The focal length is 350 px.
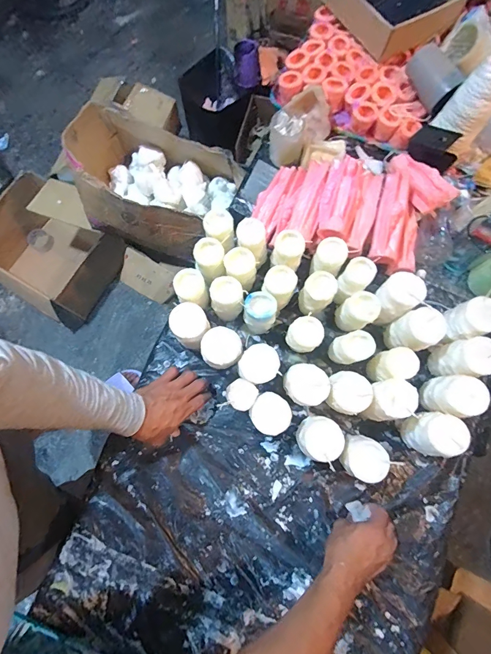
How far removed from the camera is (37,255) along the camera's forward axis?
1.394 m

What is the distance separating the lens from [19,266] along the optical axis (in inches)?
54.32

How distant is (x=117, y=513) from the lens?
23.07 inches

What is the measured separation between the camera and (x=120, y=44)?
5.618ft

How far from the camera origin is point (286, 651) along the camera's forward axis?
0.389 metres

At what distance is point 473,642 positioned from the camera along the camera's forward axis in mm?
854

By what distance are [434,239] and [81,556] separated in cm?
81.0

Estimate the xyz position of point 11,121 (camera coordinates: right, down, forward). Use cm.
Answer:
(-105.2, -92.8, 158.5)

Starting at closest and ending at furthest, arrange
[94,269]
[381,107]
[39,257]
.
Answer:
[381,107] → [94,269] → [39,257]

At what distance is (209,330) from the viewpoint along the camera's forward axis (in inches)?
21.71

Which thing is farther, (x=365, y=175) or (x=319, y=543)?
(x=365, y=175)

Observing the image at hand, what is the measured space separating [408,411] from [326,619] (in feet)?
0.944

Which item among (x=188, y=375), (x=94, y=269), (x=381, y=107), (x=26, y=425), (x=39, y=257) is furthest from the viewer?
(x=39, y=257)

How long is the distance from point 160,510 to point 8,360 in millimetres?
371

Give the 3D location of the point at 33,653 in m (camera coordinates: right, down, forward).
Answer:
(-0.316, 0.489, 0.526)

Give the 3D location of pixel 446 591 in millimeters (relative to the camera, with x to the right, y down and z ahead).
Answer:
(552, 729, 968)

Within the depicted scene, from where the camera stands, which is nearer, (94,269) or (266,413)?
(266,413)

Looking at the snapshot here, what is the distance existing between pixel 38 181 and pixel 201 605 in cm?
136.2

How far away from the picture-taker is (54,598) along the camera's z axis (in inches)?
21.87

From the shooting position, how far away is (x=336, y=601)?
1.465 feet

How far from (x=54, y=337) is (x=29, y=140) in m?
0.900

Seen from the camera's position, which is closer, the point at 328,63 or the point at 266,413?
the point at 266,413

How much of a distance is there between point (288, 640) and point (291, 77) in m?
0.968
